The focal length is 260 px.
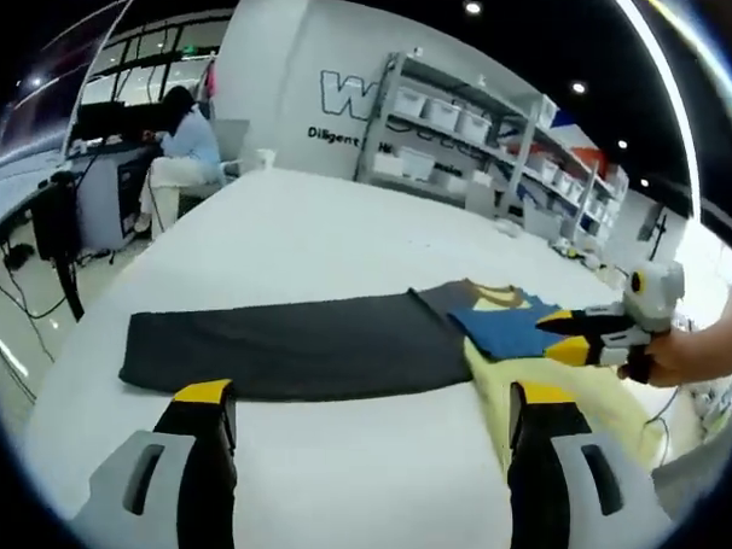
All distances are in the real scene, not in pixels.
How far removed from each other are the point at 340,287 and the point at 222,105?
2440mm

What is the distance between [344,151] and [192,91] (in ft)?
5.48

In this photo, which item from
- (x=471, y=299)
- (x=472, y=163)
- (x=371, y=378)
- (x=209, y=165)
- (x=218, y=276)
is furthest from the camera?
(x=472, y=163)

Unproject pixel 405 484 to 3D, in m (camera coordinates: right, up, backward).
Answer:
(0.024, -0.135, -0.122)

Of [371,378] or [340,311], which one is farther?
[340,311]

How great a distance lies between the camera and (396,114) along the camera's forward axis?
1.77 metres

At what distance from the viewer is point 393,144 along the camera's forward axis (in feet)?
8.00

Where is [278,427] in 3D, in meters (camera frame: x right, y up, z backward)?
(-0.058, -0.100, -0.140)

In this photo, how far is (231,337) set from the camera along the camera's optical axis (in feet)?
0.63

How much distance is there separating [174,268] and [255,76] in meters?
2.38

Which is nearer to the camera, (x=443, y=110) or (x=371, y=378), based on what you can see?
(x=371, y=378)

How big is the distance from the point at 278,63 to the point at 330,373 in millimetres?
2546

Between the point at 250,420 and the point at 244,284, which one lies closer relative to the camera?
the point at 250,420

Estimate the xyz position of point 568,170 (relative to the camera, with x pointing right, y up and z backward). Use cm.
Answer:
(314.7, 161.5, -282.9)

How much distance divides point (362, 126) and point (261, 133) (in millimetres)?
1010

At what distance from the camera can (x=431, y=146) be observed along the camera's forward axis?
2.51 metres

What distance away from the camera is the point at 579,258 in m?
1.05

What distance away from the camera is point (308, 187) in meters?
0.72

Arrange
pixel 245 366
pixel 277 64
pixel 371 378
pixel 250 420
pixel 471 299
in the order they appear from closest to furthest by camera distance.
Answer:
pixel 250 420 < pixel 245 366 < pixel 371 378 < pixel 471 299 < pixel 277 64

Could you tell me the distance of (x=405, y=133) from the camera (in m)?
2.40

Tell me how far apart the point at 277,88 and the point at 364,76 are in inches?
34.53

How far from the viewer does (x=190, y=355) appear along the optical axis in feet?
0.53

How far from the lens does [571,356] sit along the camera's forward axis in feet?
0.59
